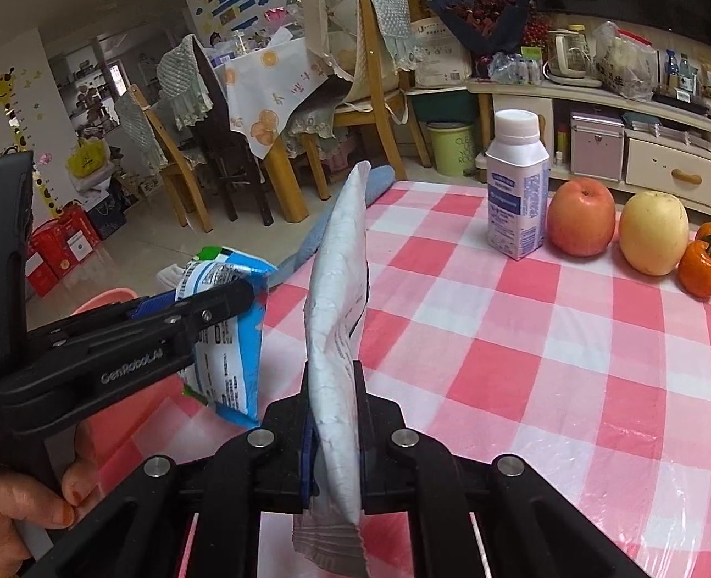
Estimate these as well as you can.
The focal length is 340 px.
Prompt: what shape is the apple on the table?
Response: It's roughly round.

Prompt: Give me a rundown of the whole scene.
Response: Black gripper jaws hold a pale packet upright over a table with a checked cloth, and a second gripper on the left holds a blue and white packet. A white-capped bottle and several fruits sit at the far side of the table. Behind it are a dining table with chairs and a low cabinet loaded with household items.

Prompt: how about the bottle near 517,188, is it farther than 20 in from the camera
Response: No.

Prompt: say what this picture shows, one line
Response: Two black grippers holding packets at a checked-cloth table in a home, with fruit and a bottle on the table.

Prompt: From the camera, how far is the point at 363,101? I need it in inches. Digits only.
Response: 47.7

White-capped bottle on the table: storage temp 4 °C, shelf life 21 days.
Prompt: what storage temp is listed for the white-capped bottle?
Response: The listed storage temp is 4 °C.

